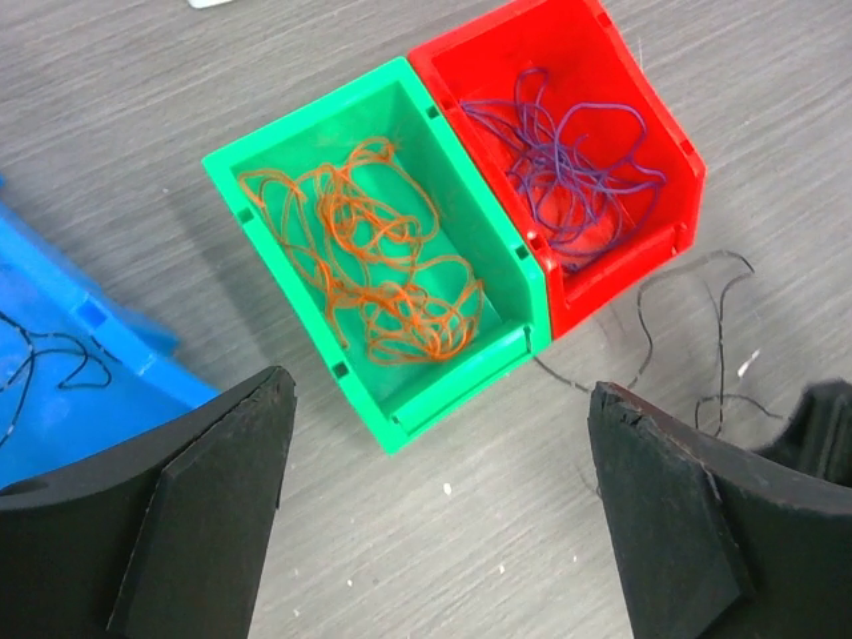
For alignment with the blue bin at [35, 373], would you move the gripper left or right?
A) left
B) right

A

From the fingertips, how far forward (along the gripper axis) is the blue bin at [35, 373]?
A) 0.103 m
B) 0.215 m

A

